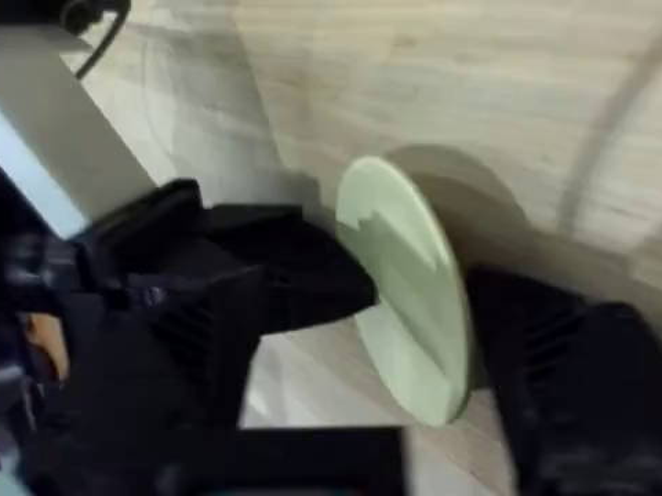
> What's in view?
Pale plate, black gripper, grey-white boxy object, wooden surface
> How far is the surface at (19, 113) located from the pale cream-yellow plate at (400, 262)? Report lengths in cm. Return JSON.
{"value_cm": 17.3}
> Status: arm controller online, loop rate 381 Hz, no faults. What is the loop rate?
The loop rate is 381 Hz.
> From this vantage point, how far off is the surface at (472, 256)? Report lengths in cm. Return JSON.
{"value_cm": 20.6}
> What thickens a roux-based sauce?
Flour cooked in fat
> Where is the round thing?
The pale plate is between the black gripper fingers, over a wooden surface.
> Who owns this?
I can't tell from the photo who owns any of these things.
